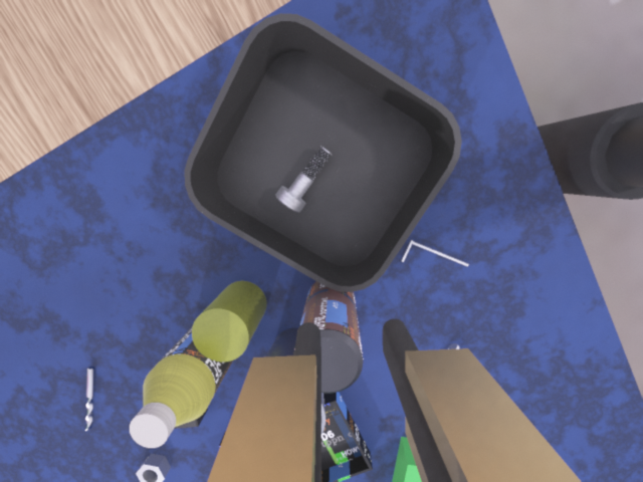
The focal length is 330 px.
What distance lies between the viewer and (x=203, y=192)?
0.308 metres

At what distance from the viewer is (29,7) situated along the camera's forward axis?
39.86 inches

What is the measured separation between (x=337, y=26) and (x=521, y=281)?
0.328m

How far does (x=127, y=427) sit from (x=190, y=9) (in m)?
1.109

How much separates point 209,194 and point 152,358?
0.750 ft

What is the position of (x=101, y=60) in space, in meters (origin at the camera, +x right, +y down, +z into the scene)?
(-0.692, -0.569, 1.034)

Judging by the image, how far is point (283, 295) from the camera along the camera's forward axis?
1.234 ft

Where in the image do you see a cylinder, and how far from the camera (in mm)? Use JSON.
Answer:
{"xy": [229, 321], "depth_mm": 300}

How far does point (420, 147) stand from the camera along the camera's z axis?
1.093 feet

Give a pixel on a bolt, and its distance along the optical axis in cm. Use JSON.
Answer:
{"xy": [302, 183], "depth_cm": 32.4}

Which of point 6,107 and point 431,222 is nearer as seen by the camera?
point 431,222

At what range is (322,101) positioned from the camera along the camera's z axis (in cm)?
32.9

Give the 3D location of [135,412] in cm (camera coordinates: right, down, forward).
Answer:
(-23.8, 21.8, 41.8)

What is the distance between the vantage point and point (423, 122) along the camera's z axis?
1.037 ft

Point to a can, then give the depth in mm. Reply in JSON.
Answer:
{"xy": [336, 335], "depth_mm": 239}

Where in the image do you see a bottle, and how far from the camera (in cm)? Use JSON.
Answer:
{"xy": [176, 392], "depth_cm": 27.1}

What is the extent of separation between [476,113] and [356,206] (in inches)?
5.90

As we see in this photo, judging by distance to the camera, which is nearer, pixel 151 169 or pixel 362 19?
pixel 362 19

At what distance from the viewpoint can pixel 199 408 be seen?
0.286 metres

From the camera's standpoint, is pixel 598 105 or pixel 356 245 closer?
pixel 356 245

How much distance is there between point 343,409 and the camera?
0.385 meters

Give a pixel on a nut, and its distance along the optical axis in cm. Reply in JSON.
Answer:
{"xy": [156, 465], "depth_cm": 41.5}

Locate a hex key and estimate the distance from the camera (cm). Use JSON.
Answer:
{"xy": [431, 250], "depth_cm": 35.4}
